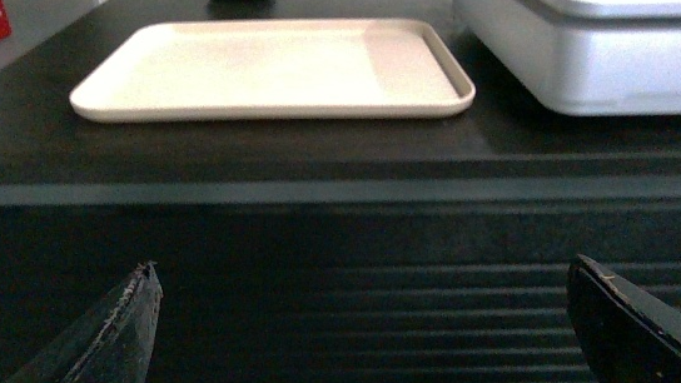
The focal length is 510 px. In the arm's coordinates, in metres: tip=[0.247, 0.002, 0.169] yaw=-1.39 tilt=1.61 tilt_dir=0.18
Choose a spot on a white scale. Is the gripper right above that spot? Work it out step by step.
White scale: at (595, 21)
Where the gripper would land: below the picture
Error right in the picture ~ 0.162 m
Error up in the picture ~ 0.233 m
Picture right, in the arm's axes = (cos(yaw), sin(yaw)) = (cos(-1.39), sin(-1.39)) = (0.180, -0.984)
Picture up, in the arm's axes = (-sin(yaw), cos(yaw)) = (0.984, 0.180)
Move = error right * picture right + error up * picture up = 0.162 * (0.180, -0.984) + 0.233 * (0.984, 0.180) = (0.258, -0.117) m
Goal = tip + move = (0.247, 0.002) + (0.258, -0.117) = (0.505, -0.115) m
Length of the move = sqrt(0.258**2 + (-0.117)**2) = 0.283 m
Lined up (within 0.02 m)? 0.283 >= 0.02, so no
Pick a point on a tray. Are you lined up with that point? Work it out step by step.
Tray: at (347, 66)
Where the gripper would land: below the picture
Error right in the picture ~ 0.021 m
Error up in the picture ~ 0.368 m
Picture right, in the arm's axes = (cos(yaw), sin(yaw)) = (cos(-1.39), sin(-1.39)) = (0.180, -0.984)
Picture up, in the arm's axes = (-sin(yaw), cos(yaw)) = (0.984, 0.180)
Move = error right * picture right + error up * picture up = 0.021 * (0.180, -0.984) + 0.368 * (0.984, 0.180) = (0.366, 0.046) m
Goal = tip + move = (0.247, 0.002) + (0.366, 0.046) = (0.613, 0.048) m
Length of the move = sqrt(0.366**2 + 0.046**2) = 0.369 m
Lined up (within 0.02 m)? 0.369 >= 0.02, so no
